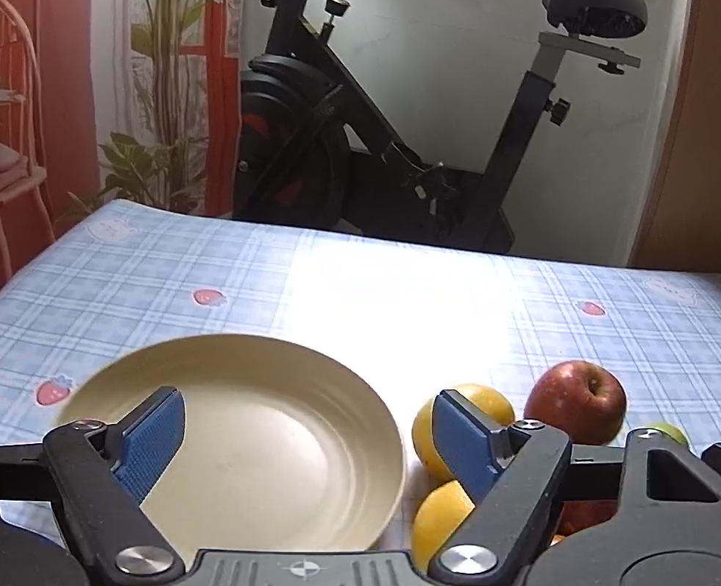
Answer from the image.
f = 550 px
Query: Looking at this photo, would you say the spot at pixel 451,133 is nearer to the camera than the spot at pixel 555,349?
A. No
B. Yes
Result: A.
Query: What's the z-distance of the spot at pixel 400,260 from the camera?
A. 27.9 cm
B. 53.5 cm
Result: B.
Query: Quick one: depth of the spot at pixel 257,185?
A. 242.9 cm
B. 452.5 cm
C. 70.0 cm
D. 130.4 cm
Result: D.
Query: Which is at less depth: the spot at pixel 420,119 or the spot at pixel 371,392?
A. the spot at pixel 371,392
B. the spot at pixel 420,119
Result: A.
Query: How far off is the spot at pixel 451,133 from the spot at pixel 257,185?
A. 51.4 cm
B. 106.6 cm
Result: A.
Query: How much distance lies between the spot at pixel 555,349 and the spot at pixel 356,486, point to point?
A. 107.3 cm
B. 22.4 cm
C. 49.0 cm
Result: B.
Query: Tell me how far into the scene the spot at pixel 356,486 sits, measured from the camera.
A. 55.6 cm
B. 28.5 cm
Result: B.
